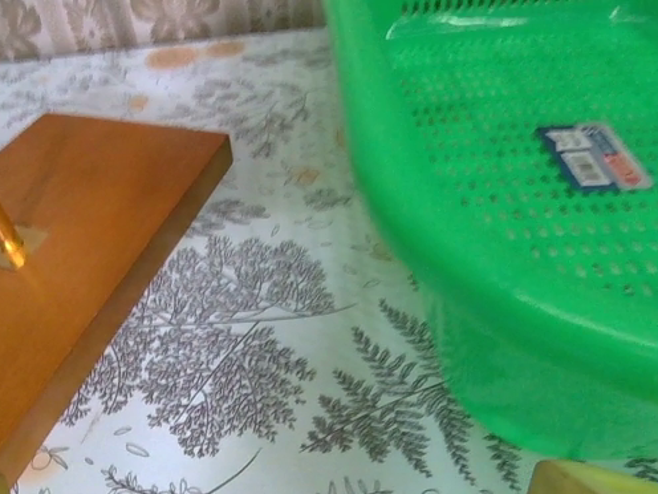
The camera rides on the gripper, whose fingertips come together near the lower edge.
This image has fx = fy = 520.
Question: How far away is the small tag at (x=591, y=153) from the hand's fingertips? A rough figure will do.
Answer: About 25cm from the small tag at (x=591, y=153).

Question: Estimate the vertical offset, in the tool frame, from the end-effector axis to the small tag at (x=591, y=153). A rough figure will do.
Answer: You'd move 3cm up.

